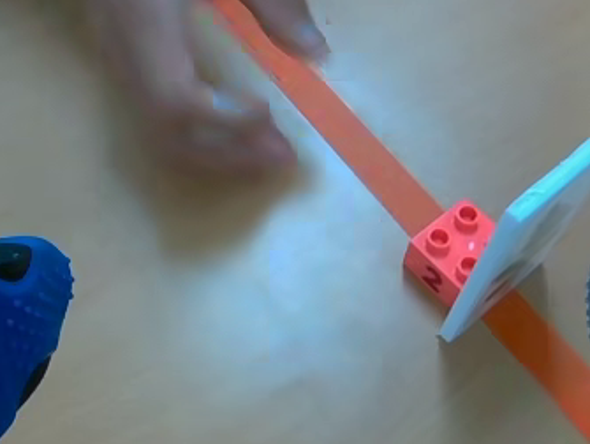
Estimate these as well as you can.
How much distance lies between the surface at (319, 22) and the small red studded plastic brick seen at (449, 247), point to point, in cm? 14.0 centimeters
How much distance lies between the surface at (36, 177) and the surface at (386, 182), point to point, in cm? 15.1 centimeters
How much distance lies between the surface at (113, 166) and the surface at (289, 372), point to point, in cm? 11.9 centimeters
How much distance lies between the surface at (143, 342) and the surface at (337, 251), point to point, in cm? 8.4 centimeters
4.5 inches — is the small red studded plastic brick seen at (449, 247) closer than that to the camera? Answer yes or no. No
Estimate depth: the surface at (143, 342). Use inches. 10.3 inches
